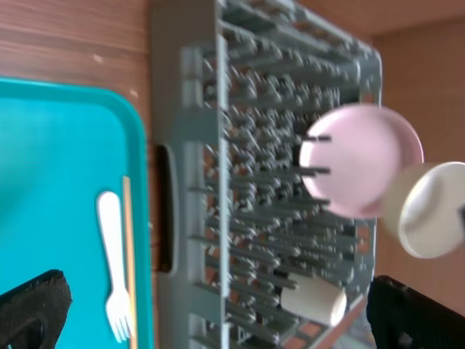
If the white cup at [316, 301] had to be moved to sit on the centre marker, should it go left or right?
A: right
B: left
B

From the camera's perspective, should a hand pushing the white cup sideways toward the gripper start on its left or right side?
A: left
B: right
B

